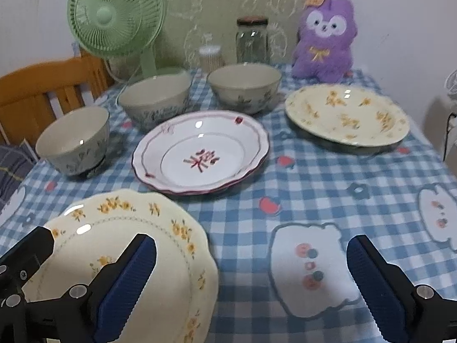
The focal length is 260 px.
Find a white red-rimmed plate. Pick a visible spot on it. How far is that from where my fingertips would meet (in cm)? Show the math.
Where the fingertips would meet: pixel (253, 238), depth ~ 12.9 cm
White red-rimmed plate: pixel (198, 152), depth ~ 35.3 cm
Forward = object depth - fingertip depth = 35.3 - 12.9 = 22.4 cm
Right of the fingertips ~ -7.4 cm
Down from the fingertips ~ -5.7 cm
Total distance = sqrt(forward**2 + right**2 + down**2) = sqrt(22.4**2 + (-7.4)**2 + (-5.7)**2) = 24.3 cm
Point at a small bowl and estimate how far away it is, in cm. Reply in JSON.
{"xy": [70, 157], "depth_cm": 26.9}
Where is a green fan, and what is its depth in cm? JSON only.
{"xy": [117, 6], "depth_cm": 34.8}
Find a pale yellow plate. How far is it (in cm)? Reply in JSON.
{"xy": [344, 114], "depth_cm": 42.7}
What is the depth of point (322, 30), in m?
0.493
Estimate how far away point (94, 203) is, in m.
0.246
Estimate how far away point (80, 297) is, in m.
0.061
